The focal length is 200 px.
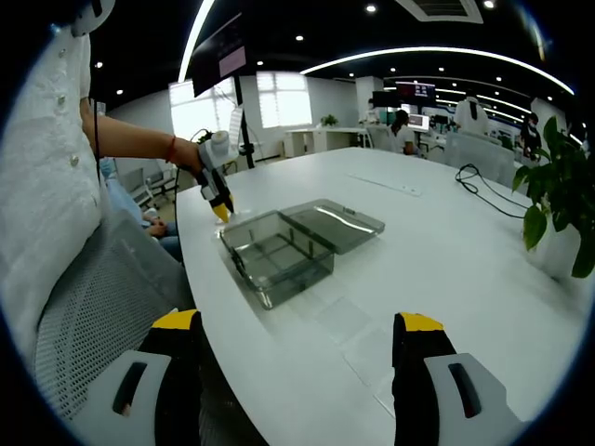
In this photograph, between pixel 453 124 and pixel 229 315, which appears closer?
pixel 229 315

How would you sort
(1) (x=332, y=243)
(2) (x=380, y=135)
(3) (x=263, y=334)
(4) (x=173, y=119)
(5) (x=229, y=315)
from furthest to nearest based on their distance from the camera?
(4) (x=173, y=119) → (2) (x=380, y=135) → (1) (x=332, y=243) → (5) (x=229, y=315) → (3) (x=263, y=334)

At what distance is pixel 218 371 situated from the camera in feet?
0.517

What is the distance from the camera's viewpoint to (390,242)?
12.66 inches

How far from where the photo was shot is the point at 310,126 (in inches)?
214.74

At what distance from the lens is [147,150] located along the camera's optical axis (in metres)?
0.282

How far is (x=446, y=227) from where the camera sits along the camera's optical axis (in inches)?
13.12

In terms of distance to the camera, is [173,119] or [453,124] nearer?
[173,119]

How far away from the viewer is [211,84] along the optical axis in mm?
829

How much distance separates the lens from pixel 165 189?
3.226m

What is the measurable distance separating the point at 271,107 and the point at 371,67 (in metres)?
3.143

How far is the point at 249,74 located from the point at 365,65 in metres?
3.228

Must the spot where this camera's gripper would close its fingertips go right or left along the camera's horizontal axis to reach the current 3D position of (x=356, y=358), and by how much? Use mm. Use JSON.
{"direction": "right", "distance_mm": 55}

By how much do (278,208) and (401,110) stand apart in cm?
229.8

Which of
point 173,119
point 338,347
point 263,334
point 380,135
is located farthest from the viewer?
point 173,119

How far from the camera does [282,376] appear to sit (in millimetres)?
151

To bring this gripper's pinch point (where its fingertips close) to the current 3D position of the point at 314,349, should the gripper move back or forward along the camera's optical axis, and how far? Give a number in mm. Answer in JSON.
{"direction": "forward", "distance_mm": 50}

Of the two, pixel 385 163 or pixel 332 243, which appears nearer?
pixel 332 243

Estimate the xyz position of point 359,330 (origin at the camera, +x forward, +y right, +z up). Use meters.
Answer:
(0.189, 0.068, -0.114)

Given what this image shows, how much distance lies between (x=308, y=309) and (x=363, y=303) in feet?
0.228

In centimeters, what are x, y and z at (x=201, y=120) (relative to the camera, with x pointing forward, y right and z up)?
(393.6, -240.9, 265.4)

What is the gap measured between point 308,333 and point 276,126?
565.3cm

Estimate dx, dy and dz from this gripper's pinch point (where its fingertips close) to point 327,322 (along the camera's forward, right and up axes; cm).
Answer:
(7.9, 3.0, -4.8)

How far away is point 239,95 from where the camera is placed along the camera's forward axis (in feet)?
2.991

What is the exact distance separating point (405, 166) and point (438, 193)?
33.2 centimetres

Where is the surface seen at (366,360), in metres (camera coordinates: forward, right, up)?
(0.155, 0.069, -0.134)

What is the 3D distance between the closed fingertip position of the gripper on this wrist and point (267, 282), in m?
0.092
